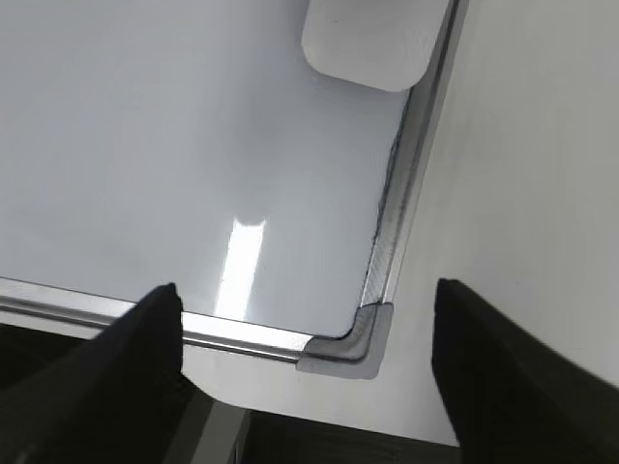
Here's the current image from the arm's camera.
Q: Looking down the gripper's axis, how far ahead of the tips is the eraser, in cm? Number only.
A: 14.9
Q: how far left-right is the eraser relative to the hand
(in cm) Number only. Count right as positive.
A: 3.5
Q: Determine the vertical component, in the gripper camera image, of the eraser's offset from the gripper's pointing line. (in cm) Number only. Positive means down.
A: -5.3
